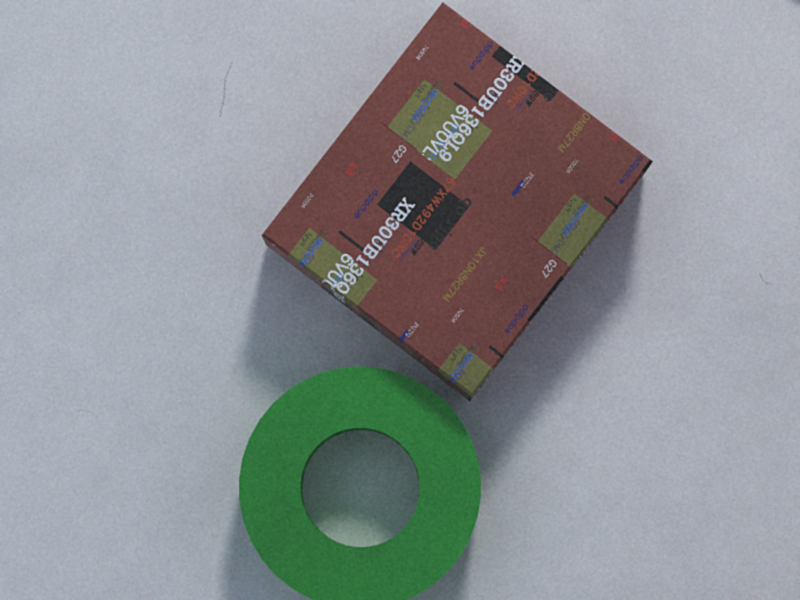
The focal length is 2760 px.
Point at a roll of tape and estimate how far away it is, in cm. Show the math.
Location: (328, 418)
Endpoints: (239, 483), (480, 483)
Span in the image = 480 - 239 = 241 px
True span: about 6.4 cm
Depth = focal length * true span / span in the image = 2760 * 6.4 / 241 = 73.3 cm
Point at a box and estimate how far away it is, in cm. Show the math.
Location: (456, 201)
Endpoints: (364, 320), (547, 81)
Span in the image = sqrt((547 - 364)^2 + (320 - 81)^2) = 301 px
True span: about 8.1 cm
Depth = focal length * true span / span in the image = 2760 * 8.1 / 301 = 74.3 cm
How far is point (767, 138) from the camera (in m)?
0.766
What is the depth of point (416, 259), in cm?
73.5
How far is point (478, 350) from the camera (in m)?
0.733
